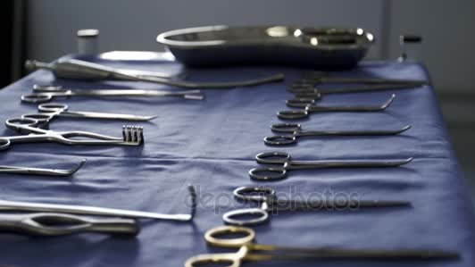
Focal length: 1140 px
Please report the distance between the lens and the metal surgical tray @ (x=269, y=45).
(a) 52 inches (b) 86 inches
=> a
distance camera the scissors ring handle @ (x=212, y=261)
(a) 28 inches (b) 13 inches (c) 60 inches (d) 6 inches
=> a
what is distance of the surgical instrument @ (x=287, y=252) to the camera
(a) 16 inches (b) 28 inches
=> b
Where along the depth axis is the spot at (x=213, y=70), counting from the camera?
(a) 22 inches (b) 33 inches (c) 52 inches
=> c
